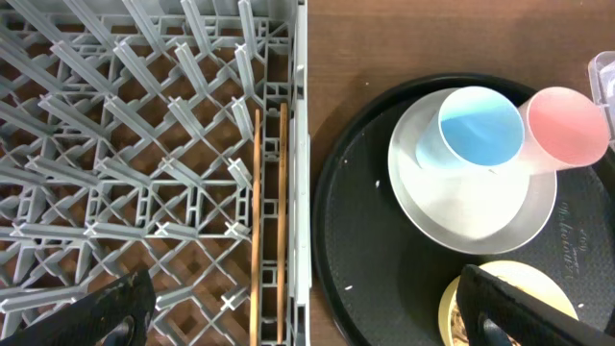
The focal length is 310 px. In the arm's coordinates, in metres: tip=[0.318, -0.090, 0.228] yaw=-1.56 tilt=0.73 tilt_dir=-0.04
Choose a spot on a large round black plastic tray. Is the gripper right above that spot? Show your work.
Large round black plastic tray: pixel (387, 270)
Where the gripper would land: (297, 271)
Gap right in the image ≈ 0.096 m
Gap up in the image ≈ -0.001 m
Image right, in the arm's axes = (cos(yaw), sin(yaw)) = (cos(-1.56), sin(-1.56)) = (0.011, -1.000)
Image up, in the arm's axes = (-sin(yaw), cos(yaw)) = (1.000, 0.011)
Move = gap right × image right + gap up × image up = 0.096 × (0.011, -1.000) + (-0.001) × (1.000, 0.011) = (0.000, -0.096) m
New position = tip + move = (0.318, -0.090) + (0.000, -0.096) = (0.318, -0.186) m
Length of the move = √(0.000² + (-0.096)²) = 0.096 m
Lined up (within 0.02 m)? 0.096 ≥ 0.02, so no
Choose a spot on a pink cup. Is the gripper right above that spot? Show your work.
Pink cup: pixel (564, 121)
Where the gripper would land: (297, 271)
Gap right in the image ≈ 0.242 m
Gap up in the image ≈ 0.131 m
Image right, in the arm's axes = (cos(yaw), sin(yaw)) = (cos(-1.56), sin(-1.56)) = (0.011, -1.000)
Image up, in the arm's axes = (-sin(yaw), cos(yaw)) = (1.000, 0.011)
Move = gap right × image right + gap up × image up = 0.242 × (0.011, -1.000) + 0.131 × (1.000, 0.011) = (0.134, -0.241) m
New position = tip + move = (0.318, -0.090) + (0.134, -0.241) = (0.452, -0.331) m
Length of the move = √(0.134² + (-0.241)²) = 0.276 m
Lined up (within 0.02 m)? 0.276 ≥ 0.02, so no
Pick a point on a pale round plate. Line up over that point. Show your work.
Pale round plate: pixel (477, 211)
Where the gripper would land: (297, 271)
Gap right in the image ≈ 0.200 m
Gap up in the image ≈ 0.061 m
Image right, in the arm's axes = (cos(yaw), sin(yaw)) = (cos(-1.56), sin(-1.56)) = (0.011, -1.000)
Image up, in the arm's axes = (-sin(yaw), cos(yaw)) = (1.000, 0.011)
Move = gap right × image right + gap up × image up = 0.200 × (0.011, -1.000) + 0.061 × (1.000, 0.011) = (0.063, -0.199) m
New position = tip + move = (0.318, -0.090) + (0.063, -0.199) = (0.381, -0.289) m
Length of the move = √(0.063² + (-0.199)²) = 0.209 m
Lined up before moving (within 0.02 m)? 0.209 ≥ 0.02, so no
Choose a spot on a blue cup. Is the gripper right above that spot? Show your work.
Blue cup: pixel (471, 140)
Where the gripper would land: (297, 271)
Gap right in the image ≈ 0.171 m
Gap up in the image ≈ 0.123 m
Image right, in the arm's axes = (cos(yaw), sin(yaw)) = (cos(-1.56), sin(-1.56)) = (0.011, -1.000)
Image up, in the arm's axes = (-sin(yaw), cos(yaw)) = (1.000, 0.011)
Move = gap right × image right + gap up × image up = 0.171 × (0.011, -1.000) + 0.123 × (1.000, 0.011) = (0.125, -0.170) m
New position = tip + move = (0.318, -0.090) + (0.125, -0.170) = (0.443, -0.260) m
Length of the move = √(0.125² + (-0.170)²) = 0.211 m
Lined up (within 0.02 m)? 0.211 ≥ 0.02, so no
